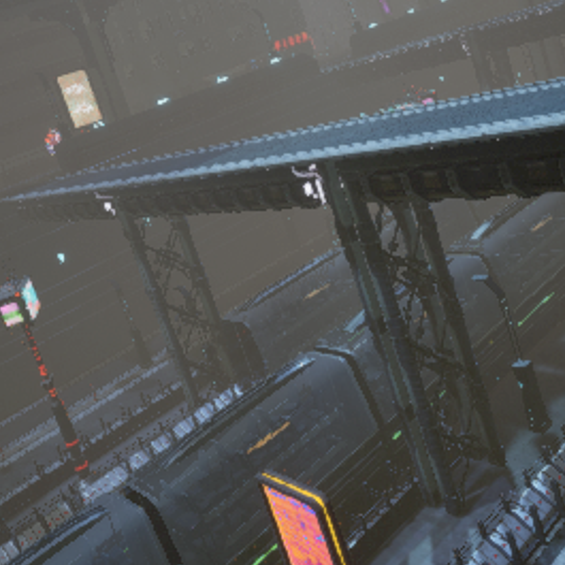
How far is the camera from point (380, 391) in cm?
2733

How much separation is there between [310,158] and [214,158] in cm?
748

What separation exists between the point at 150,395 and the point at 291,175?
2070 cm

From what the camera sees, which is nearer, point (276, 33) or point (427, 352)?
point (427, 352)

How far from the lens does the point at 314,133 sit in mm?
22631

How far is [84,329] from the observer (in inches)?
1689

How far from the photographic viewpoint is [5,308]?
26909 millimetres

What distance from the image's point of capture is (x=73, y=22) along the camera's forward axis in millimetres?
44540

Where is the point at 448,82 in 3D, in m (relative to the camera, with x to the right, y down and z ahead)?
(15.86, -19.88, 66.91)

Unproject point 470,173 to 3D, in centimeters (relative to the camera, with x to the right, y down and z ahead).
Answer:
(424, -264, 1629)

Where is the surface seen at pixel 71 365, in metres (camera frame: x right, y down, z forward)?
(-13.44, 5.02, 42.74)

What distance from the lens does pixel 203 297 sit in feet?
110

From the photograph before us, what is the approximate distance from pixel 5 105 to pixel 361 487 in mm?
39549

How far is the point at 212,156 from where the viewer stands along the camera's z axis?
83.8 feet

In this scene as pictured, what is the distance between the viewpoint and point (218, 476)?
22.3m

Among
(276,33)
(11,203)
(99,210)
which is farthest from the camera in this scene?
(276,33)

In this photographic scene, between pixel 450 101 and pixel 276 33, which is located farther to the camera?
pixel 276 33

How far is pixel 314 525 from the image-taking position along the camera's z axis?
74.1 ft

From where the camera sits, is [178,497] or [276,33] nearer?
[178,497]

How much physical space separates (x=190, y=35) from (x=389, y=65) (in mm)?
17963

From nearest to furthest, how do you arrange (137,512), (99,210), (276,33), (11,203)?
(137,512), (99,210), (11,203), (276,33)

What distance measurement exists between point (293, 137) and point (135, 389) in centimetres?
2067

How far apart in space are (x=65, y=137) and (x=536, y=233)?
96.2 feet
